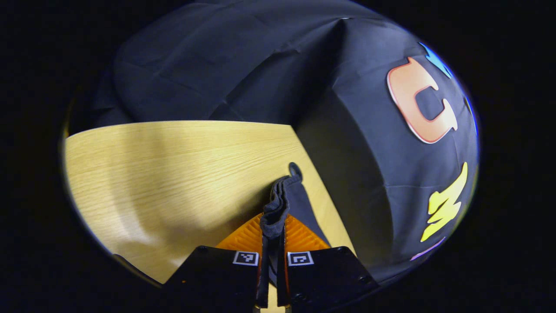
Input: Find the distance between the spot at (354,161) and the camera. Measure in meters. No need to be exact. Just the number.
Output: 0.34
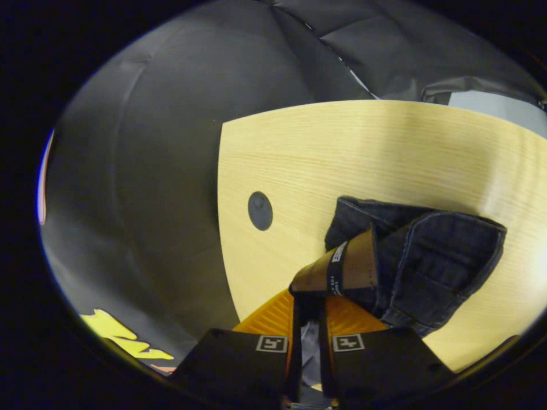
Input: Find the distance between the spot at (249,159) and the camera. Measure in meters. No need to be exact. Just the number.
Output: 0.26
